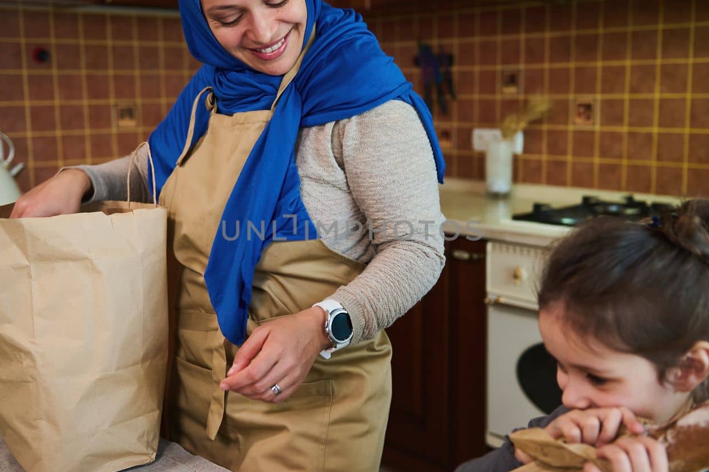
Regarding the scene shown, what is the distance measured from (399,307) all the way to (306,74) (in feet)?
1.15

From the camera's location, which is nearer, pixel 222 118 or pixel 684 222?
pixel 684 222

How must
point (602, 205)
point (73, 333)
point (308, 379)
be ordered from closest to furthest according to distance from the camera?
1. point (73, 333)
2. point (308, 379)
3. point (602, 205)

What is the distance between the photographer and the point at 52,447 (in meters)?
0.86

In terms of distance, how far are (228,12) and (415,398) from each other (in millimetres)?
1608

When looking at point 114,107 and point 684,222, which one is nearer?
point 684,222

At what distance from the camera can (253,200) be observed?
102 centimetres

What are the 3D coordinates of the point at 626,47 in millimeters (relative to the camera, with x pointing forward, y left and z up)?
(2265, -799, 552)

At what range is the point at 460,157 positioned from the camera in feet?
9.07

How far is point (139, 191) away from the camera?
1319mm

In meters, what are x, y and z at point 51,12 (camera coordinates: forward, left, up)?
(2.58, 1.02, 0.75)

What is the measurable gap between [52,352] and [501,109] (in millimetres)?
2005

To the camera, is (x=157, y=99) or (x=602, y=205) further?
(x=157, y=99)

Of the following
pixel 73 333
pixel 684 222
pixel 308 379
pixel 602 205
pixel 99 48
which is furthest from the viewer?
pixel 99 48

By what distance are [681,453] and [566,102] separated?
1.95m

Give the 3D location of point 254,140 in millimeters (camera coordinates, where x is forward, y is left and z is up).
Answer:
(1080, 140, 133)

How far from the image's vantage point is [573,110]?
242cm

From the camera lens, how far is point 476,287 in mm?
2168

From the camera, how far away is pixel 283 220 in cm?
105

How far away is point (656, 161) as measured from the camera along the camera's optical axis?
2.25 meters

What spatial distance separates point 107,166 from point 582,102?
162 centimetres

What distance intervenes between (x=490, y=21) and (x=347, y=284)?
1.79 m

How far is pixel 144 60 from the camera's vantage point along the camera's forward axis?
2831 millimetres
